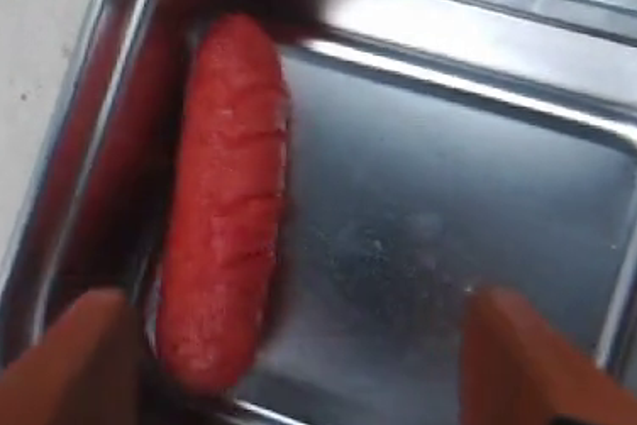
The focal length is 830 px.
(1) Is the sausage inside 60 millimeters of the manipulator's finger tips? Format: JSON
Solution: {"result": false}
